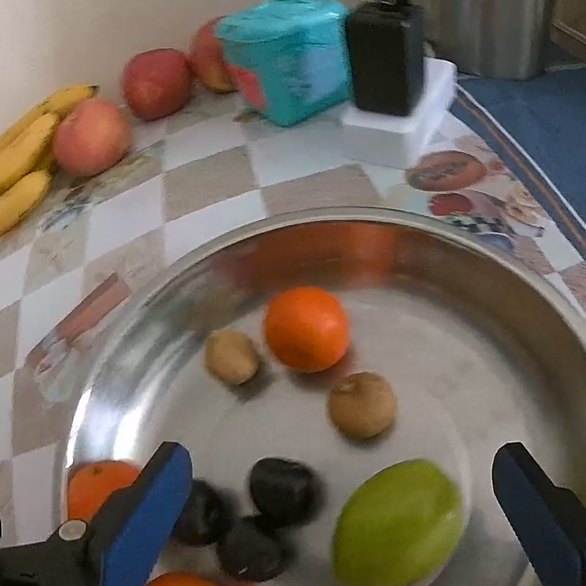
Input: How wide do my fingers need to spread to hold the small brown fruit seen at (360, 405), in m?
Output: I'd estimate 0.026 m.
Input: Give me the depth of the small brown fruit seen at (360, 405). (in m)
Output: About 0.150 m.
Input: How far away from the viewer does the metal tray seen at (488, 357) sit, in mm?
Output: 167 mm.
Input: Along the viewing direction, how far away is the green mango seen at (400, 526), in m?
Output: Depth: 0.114 m.
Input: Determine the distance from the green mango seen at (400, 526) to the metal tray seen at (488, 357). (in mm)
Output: Straight line: 86 mm.
